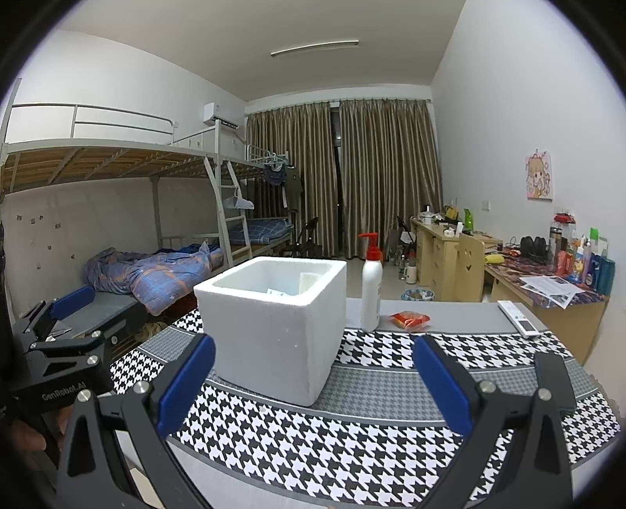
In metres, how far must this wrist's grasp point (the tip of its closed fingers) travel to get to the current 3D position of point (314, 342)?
0.157

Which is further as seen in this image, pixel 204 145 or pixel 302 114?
pixel 302 114

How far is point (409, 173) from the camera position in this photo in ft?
11.087

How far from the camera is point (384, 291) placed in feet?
8.471

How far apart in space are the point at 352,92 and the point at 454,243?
10.542 feet

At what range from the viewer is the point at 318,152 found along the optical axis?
3.648 metres

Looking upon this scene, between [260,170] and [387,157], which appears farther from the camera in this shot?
[387,157]

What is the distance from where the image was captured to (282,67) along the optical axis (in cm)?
258.1

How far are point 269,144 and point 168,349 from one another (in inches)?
163.39

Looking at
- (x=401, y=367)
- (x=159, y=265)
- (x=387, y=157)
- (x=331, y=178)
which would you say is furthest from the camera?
(x=331, y=178)

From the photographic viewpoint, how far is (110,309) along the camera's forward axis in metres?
1.108

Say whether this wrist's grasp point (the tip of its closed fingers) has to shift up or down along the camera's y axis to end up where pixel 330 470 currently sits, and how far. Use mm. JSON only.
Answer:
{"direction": "down", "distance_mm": 179}

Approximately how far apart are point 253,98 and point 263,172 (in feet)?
6.618

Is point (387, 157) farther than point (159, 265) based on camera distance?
Yes

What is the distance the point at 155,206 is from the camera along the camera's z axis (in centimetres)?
221.4

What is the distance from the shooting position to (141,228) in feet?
6.783

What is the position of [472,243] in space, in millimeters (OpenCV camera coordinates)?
(798, -116, 1017)

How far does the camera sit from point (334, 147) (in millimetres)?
3650

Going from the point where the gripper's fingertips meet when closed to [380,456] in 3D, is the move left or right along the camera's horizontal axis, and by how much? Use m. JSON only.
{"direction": "right", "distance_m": 0.073}

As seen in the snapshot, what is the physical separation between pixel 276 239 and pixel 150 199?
184.1 centimetres

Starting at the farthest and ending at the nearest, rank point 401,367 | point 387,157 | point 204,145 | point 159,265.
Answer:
point 387,157
point 204,145
point 159,265
point 401,367

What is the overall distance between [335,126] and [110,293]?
12.829ft

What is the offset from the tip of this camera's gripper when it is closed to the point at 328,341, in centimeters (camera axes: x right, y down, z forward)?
(2.0, 6.9, 20.0)

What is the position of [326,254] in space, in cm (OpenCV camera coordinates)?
(21.6, -21.0, 407.5)

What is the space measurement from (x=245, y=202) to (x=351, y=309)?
184.3 cm

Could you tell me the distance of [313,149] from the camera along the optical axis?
3650 millimetres

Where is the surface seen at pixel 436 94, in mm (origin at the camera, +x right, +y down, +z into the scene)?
(1897, -2652, 2619)
